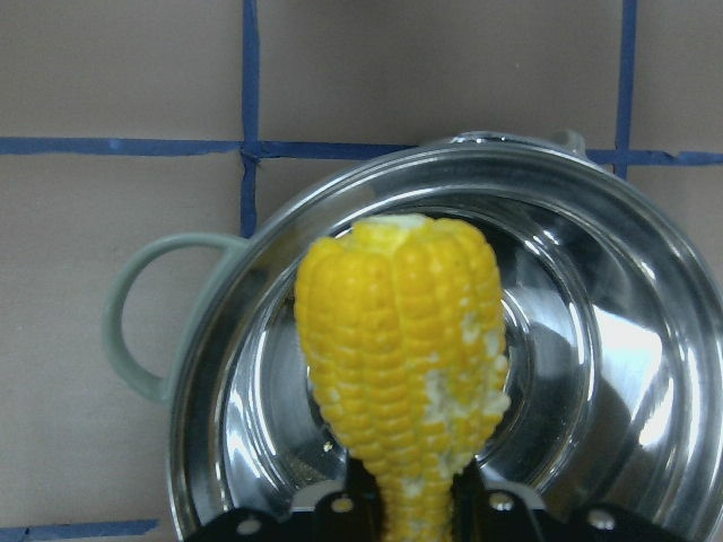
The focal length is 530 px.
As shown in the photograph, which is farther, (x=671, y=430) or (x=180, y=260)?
(x=180, y=260)

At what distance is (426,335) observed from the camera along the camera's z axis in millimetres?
119

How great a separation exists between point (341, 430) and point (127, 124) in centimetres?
26.2

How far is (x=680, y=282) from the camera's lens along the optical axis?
24.6cm

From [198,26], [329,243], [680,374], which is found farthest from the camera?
[198,26]

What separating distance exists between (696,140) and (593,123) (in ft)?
0.247

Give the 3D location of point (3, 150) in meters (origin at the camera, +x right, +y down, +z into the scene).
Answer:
(-0.214, -0.069, 0.306)

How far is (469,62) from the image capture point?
0.331 metres

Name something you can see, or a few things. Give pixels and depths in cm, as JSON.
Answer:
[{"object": "corn", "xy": [401, 351], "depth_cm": 11.9}]

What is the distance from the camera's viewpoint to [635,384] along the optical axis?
0.914ft

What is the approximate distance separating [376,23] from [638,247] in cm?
19.9

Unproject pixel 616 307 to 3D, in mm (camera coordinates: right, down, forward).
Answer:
(130, 20, 281)

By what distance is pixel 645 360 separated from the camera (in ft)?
0.895

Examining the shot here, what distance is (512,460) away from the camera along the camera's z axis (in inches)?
12.57

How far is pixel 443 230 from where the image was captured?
0.131 metres

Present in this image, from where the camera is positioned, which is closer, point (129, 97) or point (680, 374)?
point (680, 374)

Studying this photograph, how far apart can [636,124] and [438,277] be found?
296mm

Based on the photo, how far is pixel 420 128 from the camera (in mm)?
333
